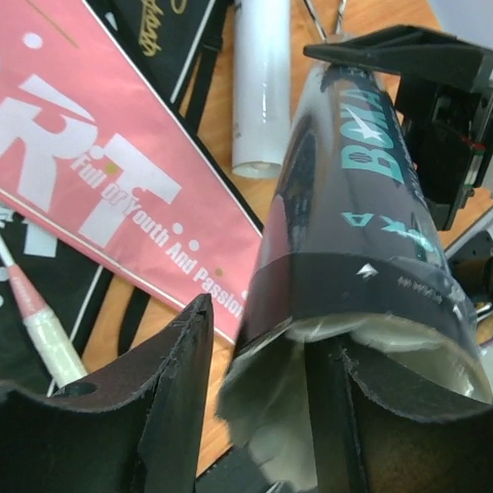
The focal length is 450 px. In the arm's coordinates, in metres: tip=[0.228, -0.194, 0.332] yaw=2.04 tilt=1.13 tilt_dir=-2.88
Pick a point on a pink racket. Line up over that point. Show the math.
Pink racket: pixel (40, 313)
Where the gripper would land: (257, 302)
Error right in the picture ≈ -0.073 m
Error up in the picture ≈ 0.006 m (measured in the arm's xy plane; from this camera angle, the point appears below the landing spot)
Picture right, in the arm's axes = (cos(yaw), sin(yaw)) = (cos(2.04), sin(2.04)) = (-0.452, 0.892)
Picture up, in the arm's axes = (-sin(yaw), cos(yaw)) = (-0.892, -0.452)
Move = error right × picture right + error up × picture up = -0.073 × (-0.452, 0.892) + 0.006 × (-0.892, -0.452) = (0.028, -0.068) m
Target = tip + move = (0.228, -0.194) + (0.028, -0.068) = (0.256, -0.262) m
Length of the move = √(0.028² + (-0.068)²) = 0.074 m
Lined up before moving (within 0.02 m)? 0.074 ≥ 0.02, so no
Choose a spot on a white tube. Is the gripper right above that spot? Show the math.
White tube: pixel (261, 84)
Where the gripper would land: (257, 302)
Error right in the picture ≈ 0.115 m
Error up in the picture ≈ 0.257 m
Picture right, in the arm's axes = (cos(yaw), sin(yaw)) = (cos(2.04), sin(2.04)) = (-0.452, 0.892)
Picture up, in the arm's axes = (-sin(yaw), cos(yaw)) = (-0.892, -0.452)
Move = error right × picture right + error up × picture up = 0.115 × (-0.452, 0.892) + 0.257 × (-0.892, -0.452) = (-0.281, -0.014) m
Target = tip + move = (0.228, -0.194) + (-0.281, -0.014) = (-0.053, -0.208) m
Length of the move = √((-0.281)² + (-0.014)²) = 0.281 m
Lined up (within 0.02 m)? 0.281 ≥ 0.02, so no
